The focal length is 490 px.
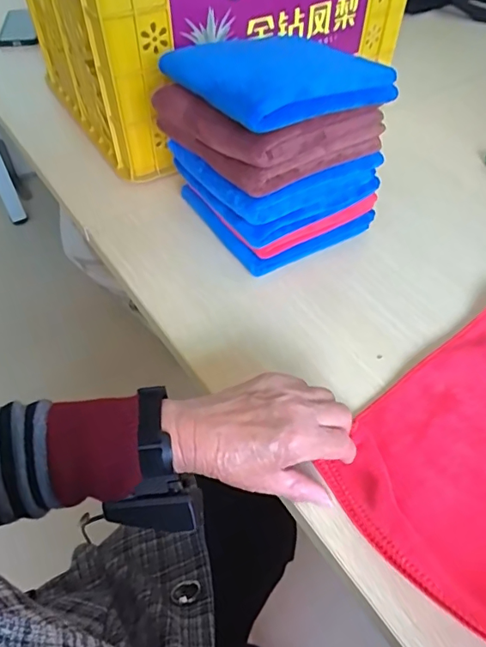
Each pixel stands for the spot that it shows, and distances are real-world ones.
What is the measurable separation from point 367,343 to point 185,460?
23.0 centimetres

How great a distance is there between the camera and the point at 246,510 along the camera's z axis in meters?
0.71

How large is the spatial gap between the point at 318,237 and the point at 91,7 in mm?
357

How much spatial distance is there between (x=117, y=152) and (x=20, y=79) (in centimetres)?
66.5

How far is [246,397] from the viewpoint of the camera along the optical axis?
0.36 meters

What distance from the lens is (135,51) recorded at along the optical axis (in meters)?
0.57

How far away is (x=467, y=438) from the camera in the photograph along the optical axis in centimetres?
41.0

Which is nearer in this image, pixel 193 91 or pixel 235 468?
pixel 235 468

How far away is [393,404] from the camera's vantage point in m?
0.43

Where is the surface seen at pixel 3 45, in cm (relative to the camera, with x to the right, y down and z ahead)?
(-52.3, -60.7, 106.6)

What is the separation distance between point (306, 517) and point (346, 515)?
3.0cm

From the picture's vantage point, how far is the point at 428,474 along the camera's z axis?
38.8cm

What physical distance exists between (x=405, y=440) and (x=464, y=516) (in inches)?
2.75

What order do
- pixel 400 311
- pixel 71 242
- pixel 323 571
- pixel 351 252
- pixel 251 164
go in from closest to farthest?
pixel 251 164 → pixel 400 311 → pixel 351 252 → pixel 323 571 → pixel 71 242

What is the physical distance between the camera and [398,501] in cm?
36.2

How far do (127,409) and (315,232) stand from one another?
29.9cm

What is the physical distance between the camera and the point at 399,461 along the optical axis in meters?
0.39

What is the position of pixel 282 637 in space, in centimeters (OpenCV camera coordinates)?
(8.7, 68.4, 106.0)

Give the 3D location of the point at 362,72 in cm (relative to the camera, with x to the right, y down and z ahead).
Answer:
(11.2, -23.5, 45.7)

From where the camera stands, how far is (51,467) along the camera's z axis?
1.122 feet

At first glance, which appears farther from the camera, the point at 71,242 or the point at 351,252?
the point at 71,242

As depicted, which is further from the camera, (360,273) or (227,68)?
(360,273)

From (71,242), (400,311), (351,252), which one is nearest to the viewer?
(400,311)
